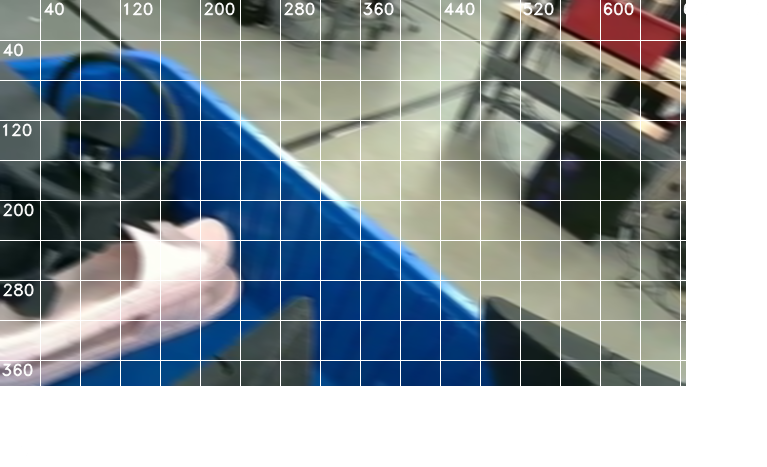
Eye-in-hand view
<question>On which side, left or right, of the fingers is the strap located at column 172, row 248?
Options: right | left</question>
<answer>left</answer>
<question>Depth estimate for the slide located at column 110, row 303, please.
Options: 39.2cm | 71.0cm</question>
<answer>39.2cm</answer>
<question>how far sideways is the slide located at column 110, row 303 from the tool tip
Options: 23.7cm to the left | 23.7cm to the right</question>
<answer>23.7cm to the left</answer>
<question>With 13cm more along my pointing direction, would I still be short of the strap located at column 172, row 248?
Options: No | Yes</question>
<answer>Yes</answer>
